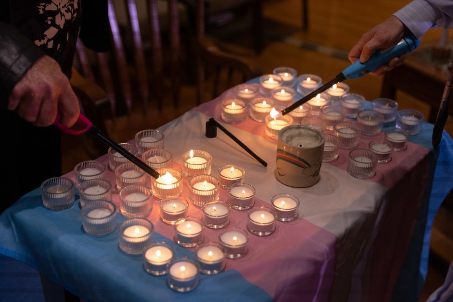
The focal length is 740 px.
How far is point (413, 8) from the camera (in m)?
1.405
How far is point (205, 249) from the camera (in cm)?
110.4
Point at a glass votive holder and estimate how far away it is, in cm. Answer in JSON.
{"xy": [135, 235], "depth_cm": 111.4}
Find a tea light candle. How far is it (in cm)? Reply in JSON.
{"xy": [234, 241], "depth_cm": 111.5}
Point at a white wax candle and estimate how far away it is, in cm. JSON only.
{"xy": [158, 255], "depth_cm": 109.0}
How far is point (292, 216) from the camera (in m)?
1.192
